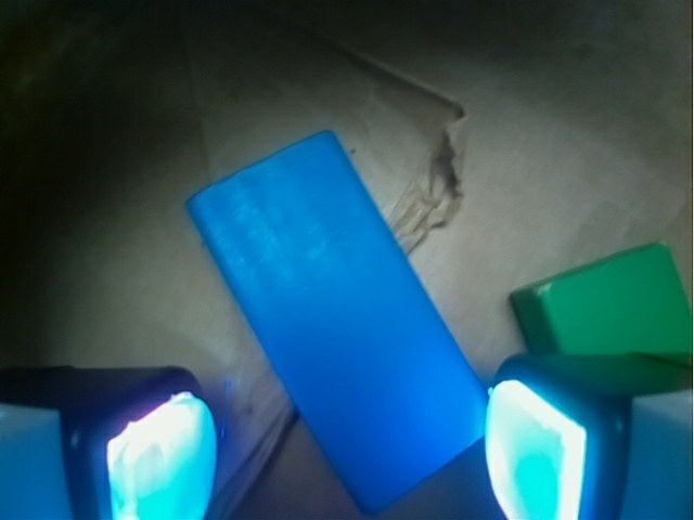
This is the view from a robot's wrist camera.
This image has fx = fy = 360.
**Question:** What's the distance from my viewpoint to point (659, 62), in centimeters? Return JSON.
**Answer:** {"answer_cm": 7}

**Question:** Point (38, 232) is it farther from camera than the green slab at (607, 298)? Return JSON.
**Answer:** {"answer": true}

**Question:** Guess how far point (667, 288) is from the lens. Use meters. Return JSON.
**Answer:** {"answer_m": 0.06}

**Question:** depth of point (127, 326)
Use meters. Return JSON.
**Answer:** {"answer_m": 0.08}

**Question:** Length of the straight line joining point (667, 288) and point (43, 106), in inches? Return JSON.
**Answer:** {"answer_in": 6}

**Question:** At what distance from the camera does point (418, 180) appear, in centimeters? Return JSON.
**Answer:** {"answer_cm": 8}

